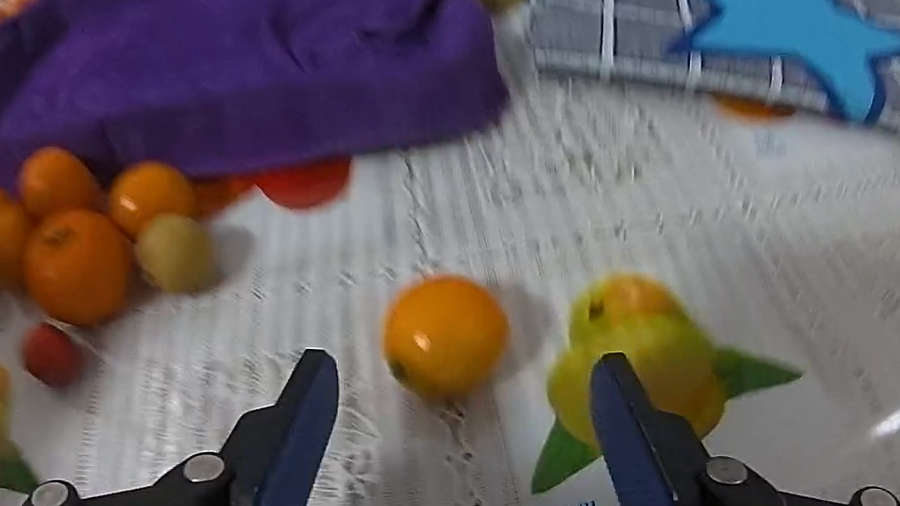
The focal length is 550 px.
Query: Set the gripper width for the smaller glossy orange citrus fruit at pixel [443, 334]: how wide is it, in centimeters?
Result: 3.2 cm
Query: Not the pixel distance, the real one: how far is the small red fruit at pixel [50, 354] from the smaller glossy orange citrus fruit at pixel [443, 334], in centimeters?
Result: 13.8 cm
